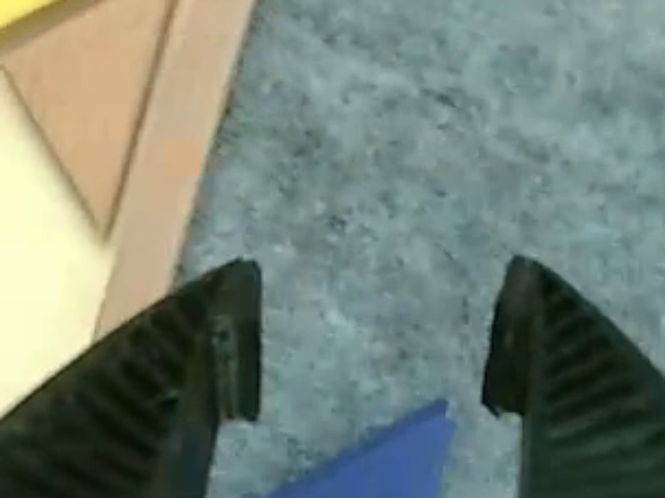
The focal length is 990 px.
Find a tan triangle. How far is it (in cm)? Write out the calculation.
Position in the image: (82, 77)
Endpoints: (7, 59), (145, 98)
Span in pixels = √((145 − 7)² + (98 − 59)²) = 143 px
Physical span ≈ 2.3 cm
Distance from the camera = focal length × physical span / span in pixels = 990 × 2.3 / 143 = 15.9 cm
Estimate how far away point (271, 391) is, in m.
0.175
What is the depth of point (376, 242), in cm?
17.2
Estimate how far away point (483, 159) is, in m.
0.171
